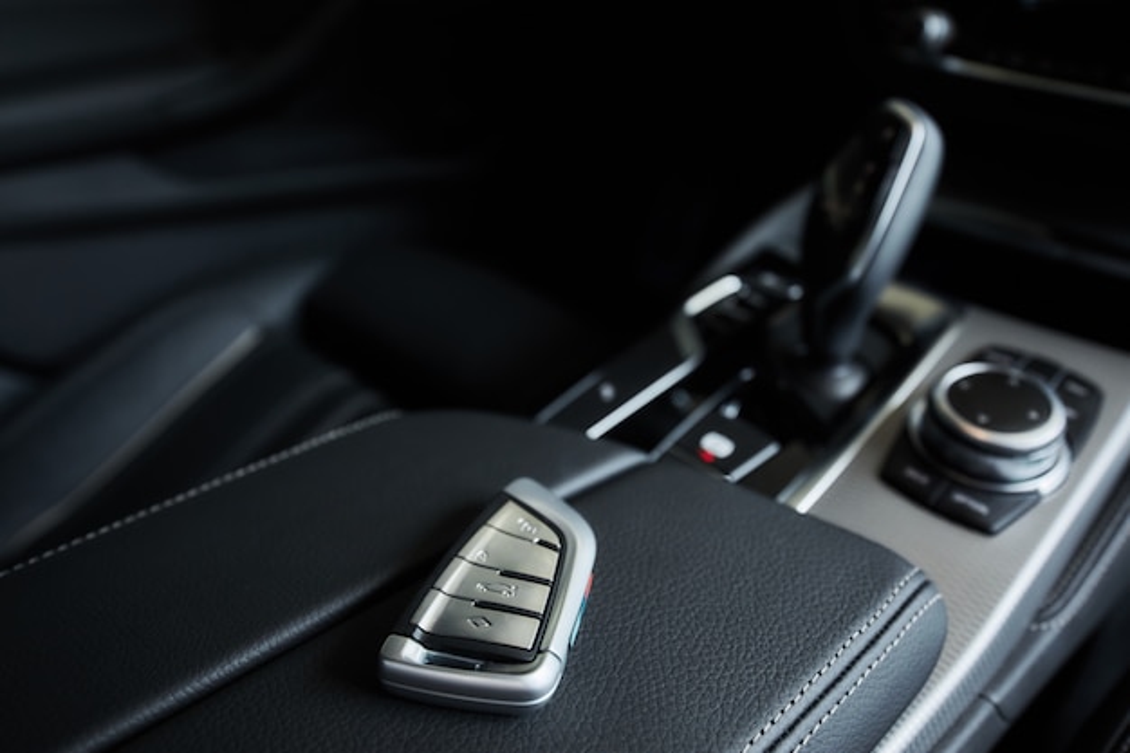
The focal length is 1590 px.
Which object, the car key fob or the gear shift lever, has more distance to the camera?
The gear shift lever
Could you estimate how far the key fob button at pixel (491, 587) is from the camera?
~44.2cm
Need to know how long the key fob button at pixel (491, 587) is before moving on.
~3.0cm
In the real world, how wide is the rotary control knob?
~5.6cm
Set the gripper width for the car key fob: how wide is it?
~4.2cm
